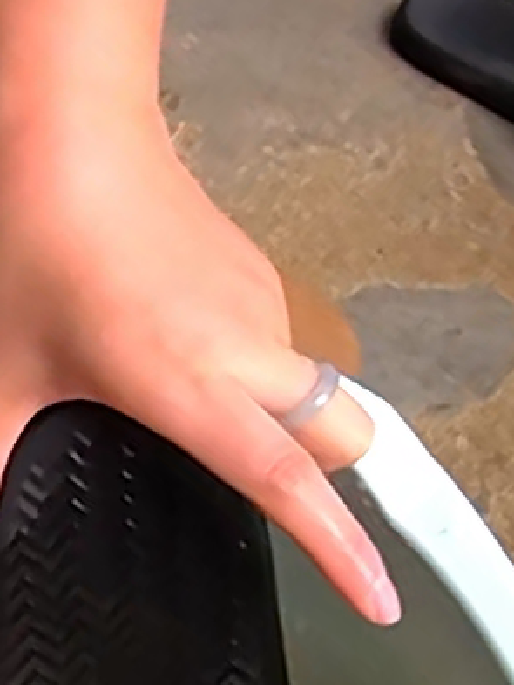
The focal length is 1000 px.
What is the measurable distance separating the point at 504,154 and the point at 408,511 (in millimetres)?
348

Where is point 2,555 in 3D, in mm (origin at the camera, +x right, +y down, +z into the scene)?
(-75, 61, 307)

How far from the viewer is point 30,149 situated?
0.266 metres

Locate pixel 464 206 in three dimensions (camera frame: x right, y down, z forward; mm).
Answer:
(123, -81, 585)

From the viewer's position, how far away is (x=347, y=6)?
67.5cm

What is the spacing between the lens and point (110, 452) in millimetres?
297

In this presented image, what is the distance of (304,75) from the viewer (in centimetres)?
63.9

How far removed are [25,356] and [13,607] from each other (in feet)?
0.262

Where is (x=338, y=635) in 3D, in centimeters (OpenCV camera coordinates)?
(3.1, 10.9, 39.8)

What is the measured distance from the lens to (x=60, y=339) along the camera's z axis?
0.271 metres

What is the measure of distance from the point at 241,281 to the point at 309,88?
15.03 inches

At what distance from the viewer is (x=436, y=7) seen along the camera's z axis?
0.651 m

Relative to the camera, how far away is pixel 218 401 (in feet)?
0.865

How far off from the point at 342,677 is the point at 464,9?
446 millimetres

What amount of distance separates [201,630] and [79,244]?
5.18 inches

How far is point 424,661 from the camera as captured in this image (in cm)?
37.0

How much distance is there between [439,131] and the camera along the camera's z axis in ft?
2.026
